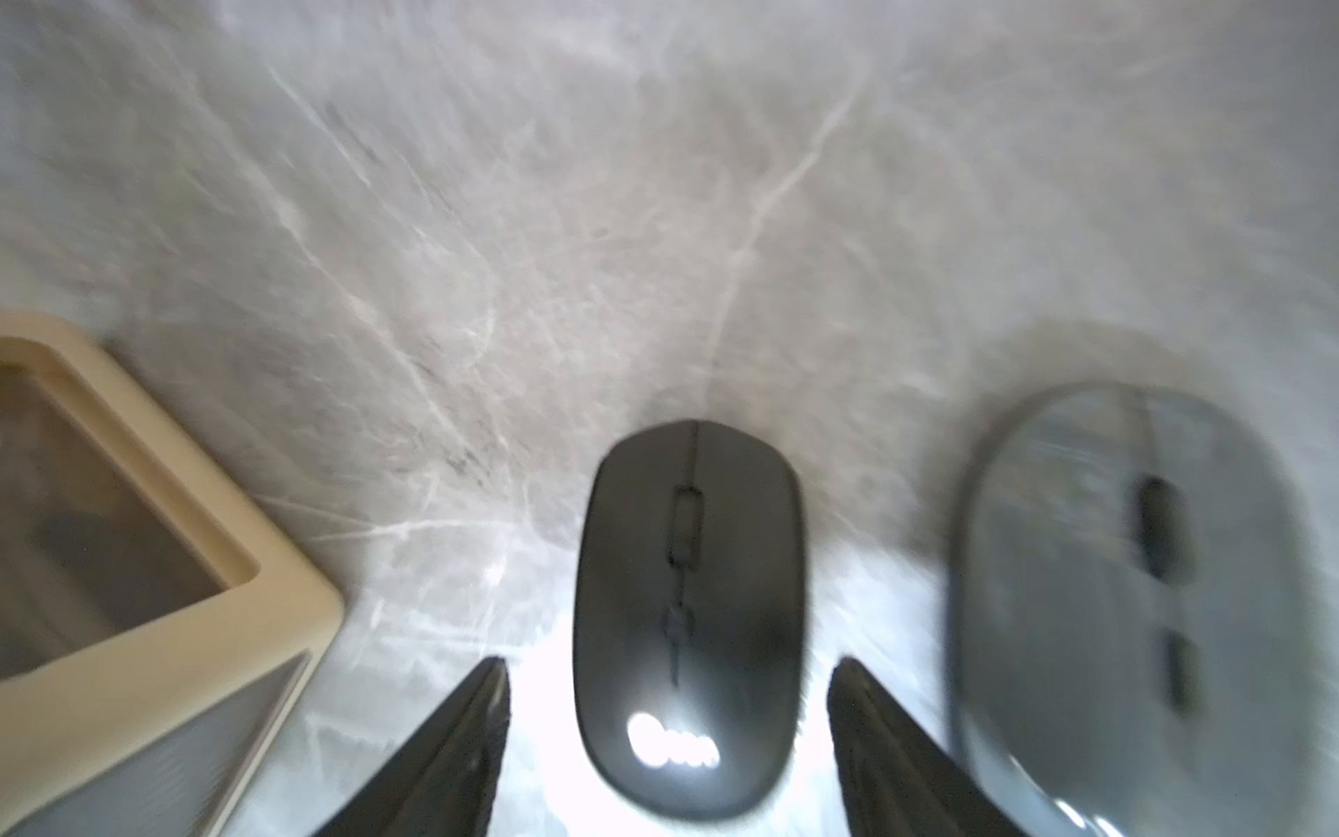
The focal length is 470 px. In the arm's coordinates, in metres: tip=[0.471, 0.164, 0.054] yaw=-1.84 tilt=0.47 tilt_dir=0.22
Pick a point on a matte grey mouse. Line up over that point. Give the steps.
Matte grey mouse: at (687, 615)
Going straight down, the gripper lands at: (682, 651)
Offset right in the image ~ 0.001 m
Offset up in the image ~ 0.008 m
Image right, in the arm's axes = (cos(yaw), sin(yaw)) = (cos(-1.84), sin(-1.84)) = (-0.266, -0.964)
Image up, in the arm's axes = (-sin(yaw), cos(yaw)) = (0.964, -0.266)
Move = offset right * image right + offset up * image up = 0.001 * (-0.266, -0.964) + 0.008 * (0.964, -0.266) = (0.007, -0.003) m
Target = tip + move = (0.471, 0.164) + (0.007, -0.003) = (0.478, 0.161) m
Distance to move = sqrt(0.007**2 + (-0.003)**2) = 0.008 m
Lined up before the move (within 0.02 m)? 0.008 < 0.02, so yes
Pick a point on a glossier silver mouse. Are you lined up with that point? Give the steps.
Glossier silver mouse: at (1130, 615)
Going straight down, the gripper lands at: (682, 651)
Offset right in the image ~ 0.085 m
Offset up in the image ~ 0.017 m
Image right, in the arm's axes = (cos(yaw), sin(yaw)) = (cos(-1.84), sin(-1.84)) = (-0.266, -0.964)
Image up, in the arm's axes = (-sin(yaw), cos(yaw)) = (0.964, -0.266)
Move = offset right * image right + offset up * image up = 0.085 * (-0.266, -0.964) + 0.017 * (0.964, -0.266) = (-0.006, -0.086) m
Target = tip + move = (0.471, 0.164) + (-0.006, -0.086) = (0.465, 0.078) m
Distance to move = sqrt((-0.006)**2 + (-0.086)**2) = 0.086 m
Lined up (within 0.02 m)? 0.086 >= 0.02, so no
